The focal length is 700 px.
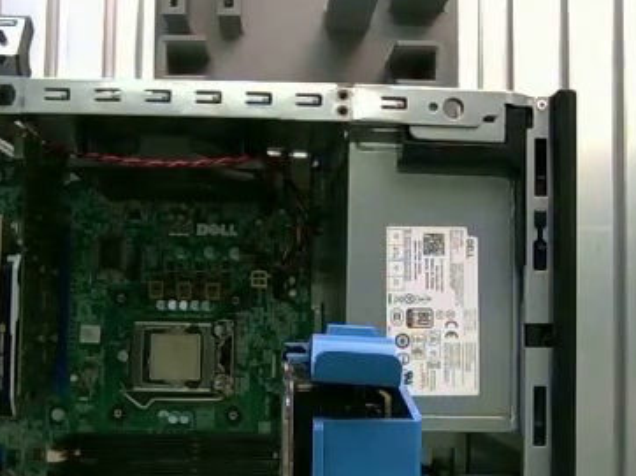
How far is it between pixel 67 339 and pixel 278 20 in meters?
0.26

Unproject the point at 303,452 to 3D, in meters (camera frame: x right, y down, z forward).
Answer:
(-0.003, 0.040, 0.127)

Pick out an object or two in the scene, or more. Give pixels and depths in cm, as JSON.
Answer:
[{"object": "grey power supply", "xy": [431, 304], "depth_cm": 31.9}, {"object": "carrier", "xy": [364, 461], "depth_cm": 12.0}]

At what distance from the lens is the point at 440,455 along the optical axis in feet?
1.50

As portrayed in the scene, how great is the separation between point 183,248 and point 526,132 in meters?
0.23

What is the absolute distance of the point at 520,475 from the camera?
307 millimetres

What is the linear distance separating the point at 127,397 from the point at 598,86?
1.280ft

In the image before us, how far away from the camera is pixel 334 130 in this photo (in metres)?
0.33

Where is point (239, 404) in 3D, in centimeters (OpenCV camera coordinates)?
(-5.1, 10.9, 44.4)

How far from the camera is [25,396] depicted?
385mm

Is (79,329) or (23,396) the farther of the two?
(79,329)

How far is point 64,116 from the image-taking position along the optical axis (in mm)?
309

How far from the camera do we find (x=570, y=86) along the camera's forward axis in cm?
50.6

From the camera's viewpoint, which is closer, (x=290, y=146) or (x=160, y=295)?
(x=290, y=146)

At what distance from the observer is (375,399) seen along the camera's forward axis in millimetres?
131

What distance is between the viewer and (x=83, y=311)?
44.5 cm

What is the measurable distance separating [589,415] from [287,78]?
0.31m

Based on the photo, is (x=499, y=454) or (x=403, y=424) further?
(x=499, y=454)
